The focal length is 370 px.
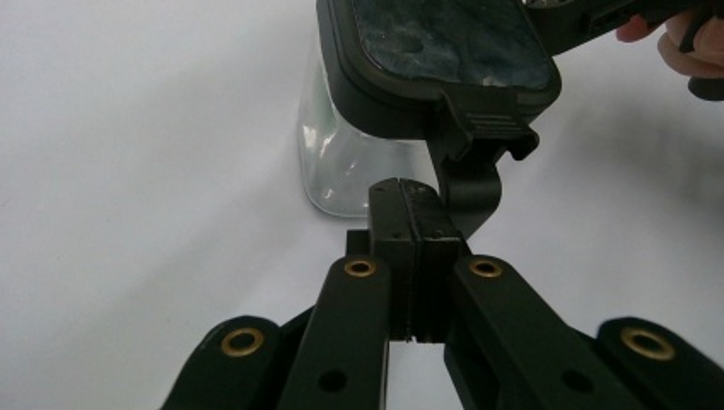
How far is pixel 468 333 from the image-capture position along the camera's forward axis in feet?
0.23

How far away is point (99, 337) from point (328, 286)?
0.358 ft

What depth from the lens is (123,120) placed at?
16.7 centimetres

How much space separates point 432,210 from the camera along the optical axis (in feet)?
0.30

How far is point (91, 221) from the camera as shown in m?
0.14

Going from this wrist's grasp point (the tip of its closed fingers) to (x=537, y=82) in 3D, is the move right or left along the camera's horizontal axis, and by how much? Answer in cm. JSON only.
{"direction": "right", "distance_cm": 4.5}

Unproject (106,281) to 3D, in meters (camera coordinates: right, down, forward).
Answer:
(-0.095, 0.028, 0.137)

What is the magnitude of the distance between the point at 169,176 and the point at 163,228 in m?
0.02

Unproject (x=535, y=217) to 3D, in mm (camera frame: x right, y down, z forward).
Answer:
(96, 7, 205)

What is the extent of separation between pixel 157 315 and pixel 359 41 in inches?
4.69

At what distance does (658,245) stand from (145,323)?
0.27 metres

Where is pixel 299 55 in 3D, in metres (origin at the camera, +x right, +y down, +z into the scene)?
(-0.036, -0.086, 0.213)

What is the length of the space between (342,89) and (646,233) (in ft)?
0.72

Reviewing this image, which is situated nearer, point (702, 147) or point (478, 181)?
point (478, 181)

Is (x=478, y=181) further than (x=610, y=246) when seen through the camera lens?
No

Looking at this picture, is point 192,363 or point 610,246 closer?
point 192,363

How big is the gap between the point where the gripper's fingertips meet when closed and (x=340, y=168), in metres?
0.08

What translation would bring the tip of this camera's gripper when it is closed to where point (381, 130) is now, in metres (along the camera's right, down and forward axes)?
(-0.004, -0.024, 0.000)

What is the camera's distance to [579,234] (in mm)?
208

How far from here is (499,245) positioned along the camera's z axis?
0.625ft

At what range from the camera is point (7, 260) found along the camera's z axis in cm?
13.2

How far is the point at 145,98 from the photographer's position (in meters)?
0.17

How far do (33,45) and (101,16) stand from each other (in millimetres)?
34

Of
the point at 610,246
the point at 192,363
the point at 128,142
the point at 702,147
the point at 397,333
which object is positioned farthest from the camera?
the point at 702,147

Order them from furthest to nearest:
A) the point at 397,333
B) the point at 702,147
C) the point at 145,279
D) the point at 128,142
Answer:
the point at 702,147
the point at 128,142
the point at 145,279
the point at 397,333

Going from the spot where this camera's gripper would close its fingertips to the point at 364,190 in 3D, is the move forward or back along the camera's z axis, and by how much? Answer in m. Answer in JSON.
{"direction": "forward", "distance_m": 0.072}

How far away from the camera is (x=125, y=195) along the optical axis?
6.02 inches
